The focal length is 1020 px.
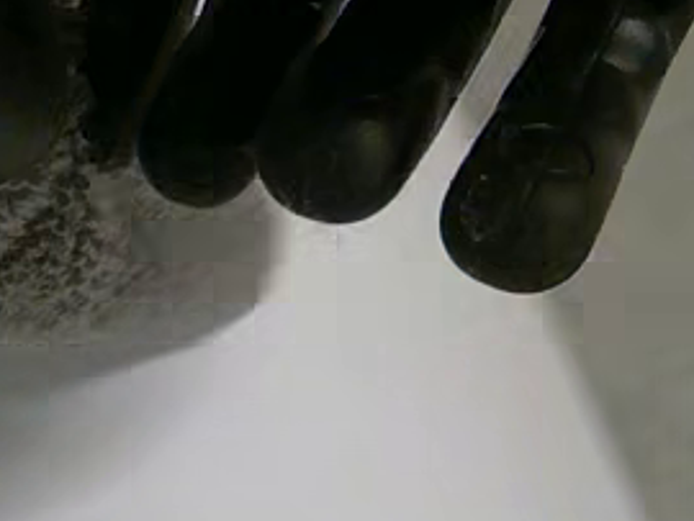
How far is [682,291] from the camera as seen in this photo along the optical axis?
0.626 metres

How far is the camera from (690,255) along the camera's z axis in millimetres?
621

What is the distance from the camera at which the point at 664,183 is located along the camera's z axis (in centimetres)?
62.0

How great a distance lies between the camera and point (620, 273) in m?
0.638

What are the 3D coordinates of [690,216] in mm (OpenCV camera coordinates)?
(195, -25, 618)

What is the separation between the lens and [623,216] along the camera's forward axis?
634 millimetres

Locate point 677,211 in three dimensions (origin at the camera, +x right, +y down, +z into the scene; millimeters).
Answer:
(189, -28, 620)

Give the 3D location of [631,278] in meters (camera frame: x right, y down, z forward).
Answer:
(0.168, 0.011, 0.637)

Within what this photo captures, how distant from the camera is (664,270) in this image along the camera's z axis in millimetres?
628

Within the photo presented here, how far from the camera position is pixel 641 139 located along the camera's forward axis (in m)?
0.622

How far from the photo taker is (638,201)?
0.628m

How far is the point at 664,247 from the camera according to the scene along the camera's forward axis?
62.6 cm
